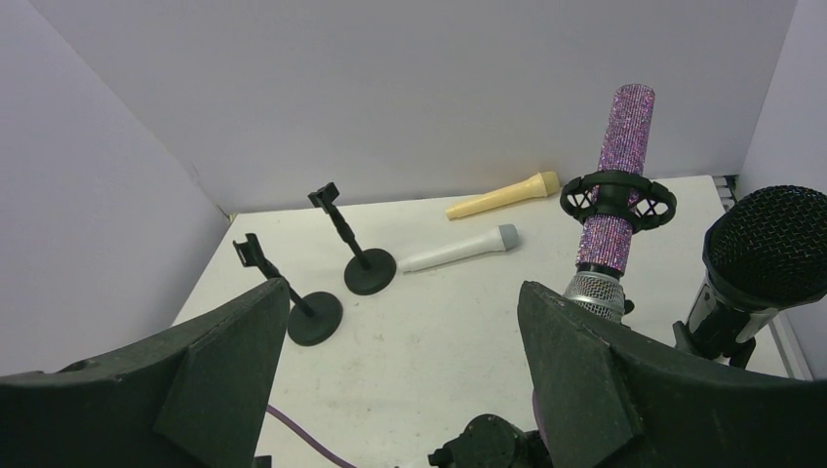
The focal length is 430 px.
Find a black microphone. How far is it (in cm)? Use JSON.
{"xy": [765, 241], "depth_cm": 17.1}
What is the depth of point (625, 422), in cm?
7.5
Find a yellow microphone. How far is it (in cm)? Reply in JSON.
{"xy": [541, 184], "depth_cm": 83.0}
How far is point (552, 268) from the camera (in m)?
0.748
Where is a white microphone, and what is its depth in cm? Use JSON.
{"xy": [500, 239], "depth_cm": 77.6}
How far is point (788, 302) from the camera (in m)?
0.179
